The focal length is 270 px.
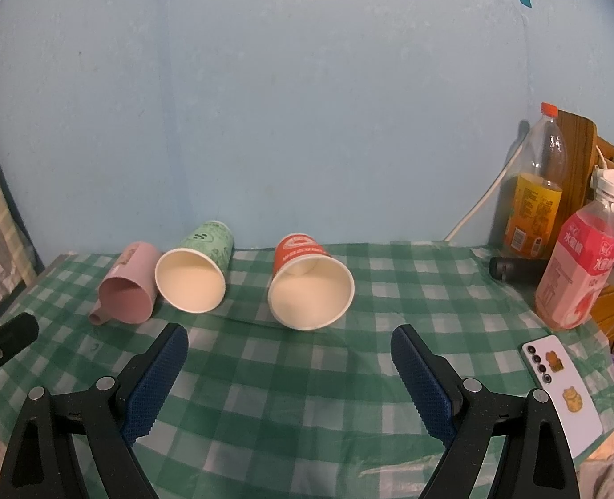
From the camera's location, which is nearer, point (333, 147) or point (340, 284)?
point (340, 284)

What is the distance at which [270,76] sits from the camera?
30.5cm

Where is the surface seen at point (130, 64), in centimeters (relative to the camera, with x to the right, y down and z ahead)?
(-25.6, -28.0, 27.7)

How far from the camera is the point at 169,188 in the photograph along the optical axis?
1.253ft

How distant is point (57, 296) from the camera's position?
316 millimetres

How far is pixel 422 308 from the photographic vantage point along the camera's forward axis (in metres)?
0.30

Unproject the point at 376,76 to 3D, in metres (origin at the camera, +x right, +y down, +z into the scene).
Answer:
(0.094, -0.227, 0.303)

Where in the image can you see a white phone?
(563, 392)

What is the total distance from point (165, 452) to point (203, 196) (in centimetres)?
34.4

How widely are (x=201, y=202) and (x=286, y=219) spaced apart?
0.437ft

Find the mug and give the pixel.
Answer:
(129, 287)

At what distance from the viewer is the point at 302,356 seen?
25.7 cm

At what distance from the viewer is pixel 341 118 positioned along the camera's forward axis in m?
0.33

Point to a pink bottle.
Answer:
(578,267)

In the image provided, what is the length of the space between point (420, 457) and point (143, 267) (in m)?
0.35

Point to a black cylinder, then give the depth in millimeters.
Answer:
(518,268), 319 millimeters

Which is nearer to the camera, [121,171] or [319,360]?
[319,360]

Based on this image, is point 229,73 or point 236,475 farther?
point 229,73

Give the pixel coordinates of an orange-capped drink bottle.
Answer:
[534, 196]

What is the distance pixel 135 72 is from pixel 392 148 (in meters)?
0.40

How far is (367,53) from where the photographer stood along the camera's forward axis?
286mm

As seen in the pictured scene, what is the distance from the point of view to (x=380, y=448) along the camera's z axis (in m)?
0.17
